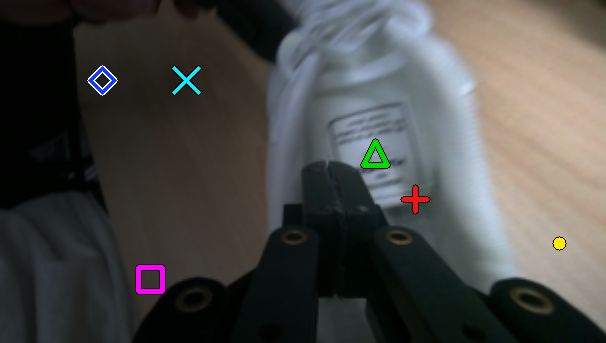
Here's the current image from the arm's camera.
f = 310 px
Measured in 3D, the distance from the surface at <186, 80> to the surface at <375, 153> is 206 millimeters.
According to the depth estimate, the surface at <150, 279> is 207 millimeters from the camera.
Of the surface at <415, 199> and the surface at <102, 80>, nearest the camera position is the surface at <415, 199>.
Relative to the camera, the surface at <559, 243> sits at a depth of 150 millimeters.
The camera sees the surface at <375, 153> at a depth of 147 millimeters.
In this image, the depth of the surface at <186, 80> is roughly 280 millimeters.
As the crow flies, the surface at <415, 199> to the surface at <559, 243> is 76 millimeters.
